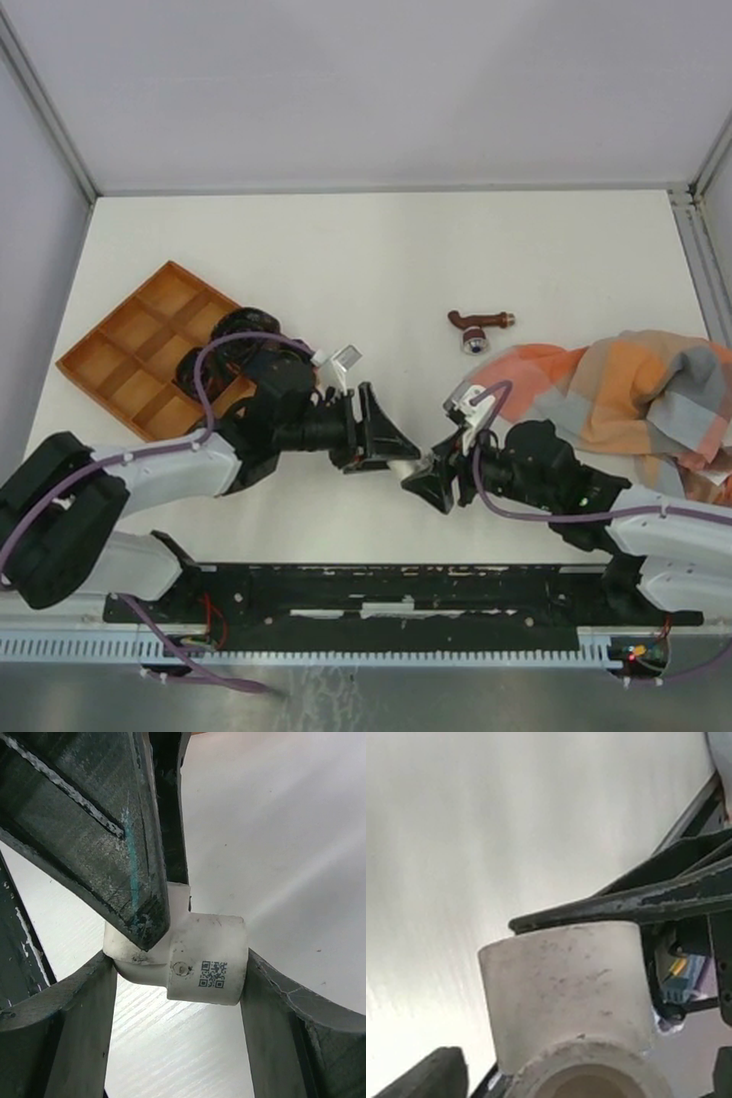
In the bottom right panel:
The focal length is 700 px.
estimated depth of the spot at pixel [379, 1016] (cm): 23.8
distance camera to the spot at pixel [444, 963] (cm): 26.6
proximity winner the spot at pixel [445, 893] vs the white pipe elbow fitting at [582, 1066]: white pipe elbow fitting at [582, 1066]
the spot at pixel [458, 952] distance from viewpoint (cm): 27.4
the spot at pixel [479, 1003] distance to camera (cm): 29.1
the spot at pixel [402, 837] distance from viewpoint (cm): 23.7
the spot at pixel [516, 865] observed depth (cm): 30.1
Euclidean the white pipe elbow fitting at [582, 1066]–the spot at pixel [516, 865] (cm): 17.8
